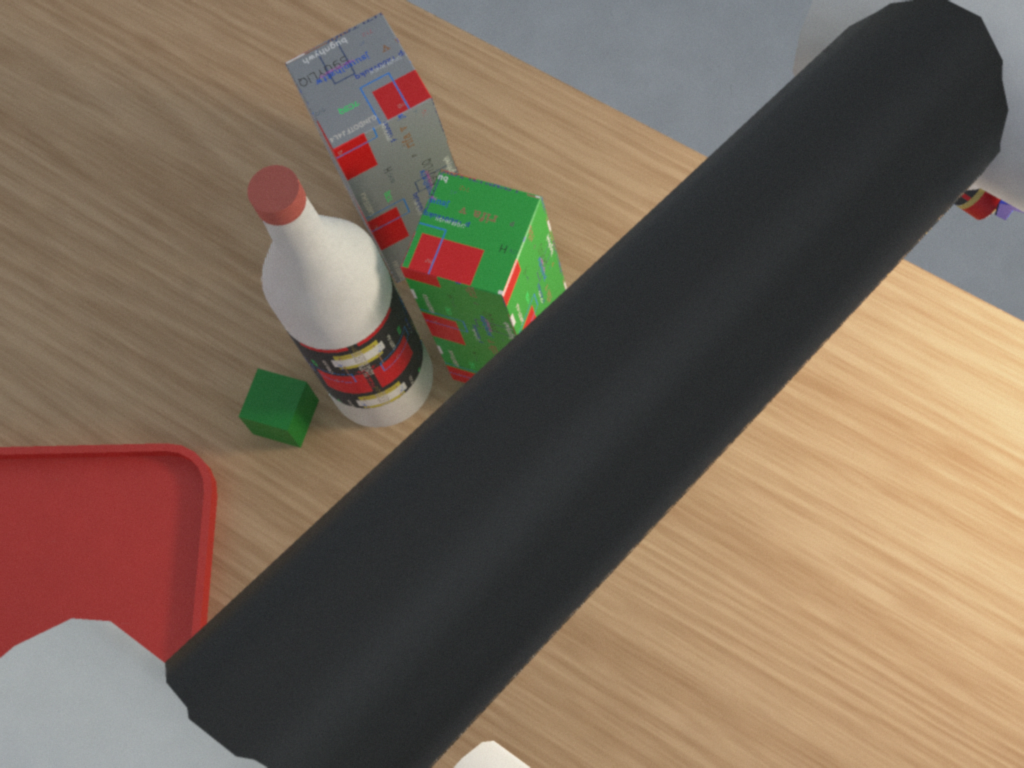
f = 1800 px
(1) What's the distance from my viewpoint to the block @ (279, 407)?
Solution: 1.259 meters
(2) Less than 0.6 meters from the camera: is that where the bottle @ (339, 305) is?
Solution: Nope
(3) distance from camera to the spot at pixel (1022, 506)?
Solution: 1.202 meters
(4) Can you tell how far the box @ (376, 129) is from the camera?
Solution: 1.134 meters
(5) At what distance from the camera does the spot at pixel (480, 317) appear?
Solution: 1.143 meters
